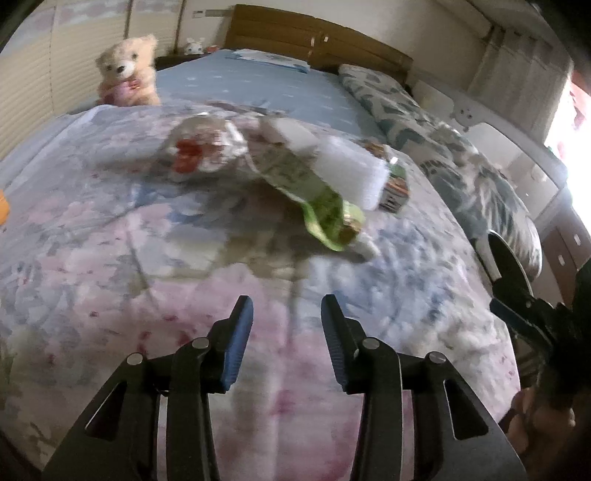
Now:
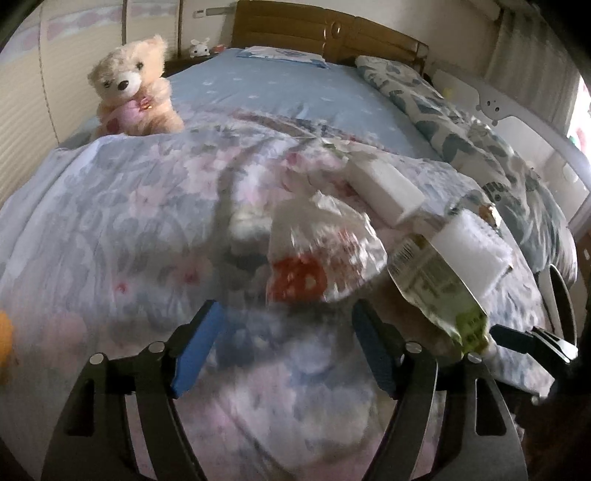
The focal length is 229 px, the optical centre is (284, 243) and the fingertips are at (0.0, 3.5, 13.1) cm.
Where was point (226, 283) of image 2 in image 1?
[155, 173]
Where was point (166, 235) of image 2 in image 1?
[129, 154]
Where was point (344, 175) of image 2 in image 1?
[259, 131]
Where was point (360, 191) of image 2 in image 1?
[265, 137]
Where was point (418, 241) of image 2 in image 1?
[277, 145]
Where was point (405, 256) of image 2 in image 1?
[266, 154]
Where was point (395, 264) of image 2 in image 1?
[258, 158]
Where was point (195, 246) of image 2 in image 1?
[145, 158]
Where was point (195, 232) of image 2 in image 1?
[146, 152]
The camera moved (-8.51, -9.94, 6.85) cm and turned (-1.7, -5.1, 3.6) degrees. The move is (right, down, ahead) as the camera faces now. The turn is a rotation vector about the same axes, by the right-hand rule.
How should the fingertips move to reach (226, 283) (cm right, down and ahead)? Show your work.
In image 1: (155, 173)
Lens distortion: too large to triangulate
Depth ≈ 14.7 cm
Right of the camera ≈ -3.8 cm
Down from the camera ≈ 2.7 cm
Offset = (right, down, depth) − fingertips = (-3.8, 2.7, 14.7) − (0.0, 3.5, 13.1) = (-3.8, -0.8, 1.6) cm
Would the fingertips close on that exact spot? no
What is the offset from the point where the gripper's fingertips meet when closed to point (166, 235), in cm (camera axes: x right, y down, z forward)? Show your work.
In image 1: (129, 154)
Lens distortion: too large to triangulate
Depth ≈ 16.4 cm
Right of the camera ≈ -9.4 cm
Down from the camera ≈ -0.6 cm
Offset = (right, down, depth) − fingertips = (-9.4, -0.6, 16.4) − (0.0, 3.5, 13.1) = (-9.4, -4.1, 3.3) cm
Would the fingertips close on that exact spot? no
